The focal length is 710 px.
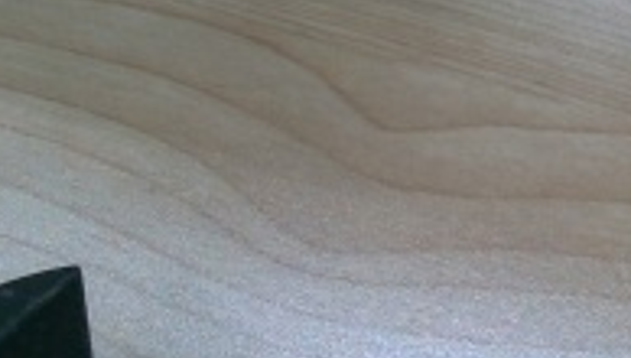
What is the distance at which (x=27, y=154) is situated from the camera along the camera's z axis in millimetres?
129

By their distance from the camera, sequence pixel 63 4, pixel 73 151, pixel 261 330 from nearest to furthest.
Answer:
pixel 261 330
pixel 73 151
pixel 63 4

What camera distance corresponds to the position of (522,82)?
0.130 meters

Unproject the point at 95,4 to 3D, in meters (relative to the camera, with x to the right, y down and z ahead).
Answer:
(-0.043, -0.034, 0.148)

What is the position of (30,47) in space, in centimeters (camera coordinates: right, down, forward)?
(-5.4, -2.5, 14.3)

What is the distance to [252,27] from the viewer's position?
0.142 m

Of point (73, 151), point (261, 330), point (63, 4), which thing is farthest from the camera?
point (63, 4)

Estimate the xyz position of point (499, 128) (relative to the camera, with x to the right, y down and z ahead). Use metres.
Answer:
(0.033, -0.009, 0.125)

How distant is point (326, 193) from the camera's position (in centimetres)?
12.0

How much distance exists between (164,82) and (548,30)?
0.073m

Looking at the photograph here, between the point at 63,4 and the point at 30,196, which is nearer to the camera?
the point at 30,196

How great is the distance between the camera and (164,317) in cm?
10.9

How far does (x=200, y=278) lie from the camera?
113 mm

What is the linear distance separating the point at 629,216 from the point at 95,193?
9.0cm

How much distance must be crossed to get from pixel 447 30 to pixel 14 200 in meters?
0.084

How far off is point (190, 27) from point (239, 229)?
47 mm

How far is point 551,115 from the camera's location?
0.126m

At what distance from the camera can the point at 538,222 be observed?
114 millimetres

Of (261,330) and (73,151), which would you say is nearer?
(261,330)

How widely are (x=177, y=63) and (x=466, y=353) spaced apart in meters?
0.076

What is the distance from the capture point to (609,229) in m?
0.112

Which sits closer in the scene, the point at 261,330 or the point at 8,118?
the point at 261,330
